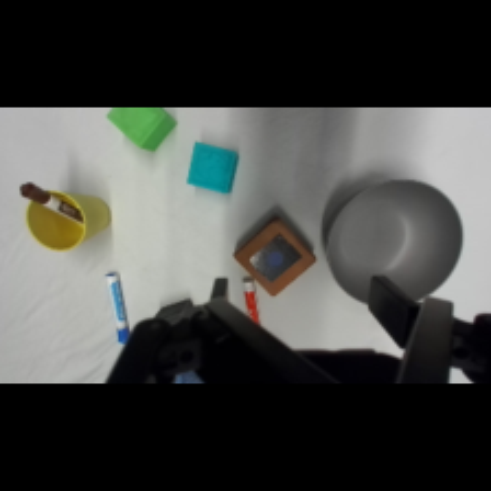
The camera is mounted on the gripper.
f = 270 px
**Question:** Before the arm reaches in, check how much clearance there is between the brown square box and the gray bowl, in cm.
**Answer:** 1.9 cm

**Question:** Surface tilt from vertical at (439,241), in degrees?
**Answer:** 32 degrees

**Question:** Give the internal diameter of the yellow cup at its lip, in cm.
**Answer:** 7.6 cm

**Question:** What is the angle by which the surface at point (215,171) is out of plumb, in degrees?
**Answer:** 89 degrees

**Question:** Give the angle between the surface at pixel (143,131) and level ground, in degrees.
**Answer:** 1 degree

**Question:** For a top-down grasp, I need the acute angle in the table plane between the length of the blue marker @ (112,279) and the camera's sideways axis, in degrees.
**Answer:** 87 degrees

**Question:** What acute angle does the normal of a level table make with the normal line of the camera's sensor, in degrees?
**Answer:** 12 degrees

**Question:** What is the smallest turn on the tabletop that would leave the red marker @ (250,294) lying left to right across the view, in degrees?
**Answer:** 79 degrees

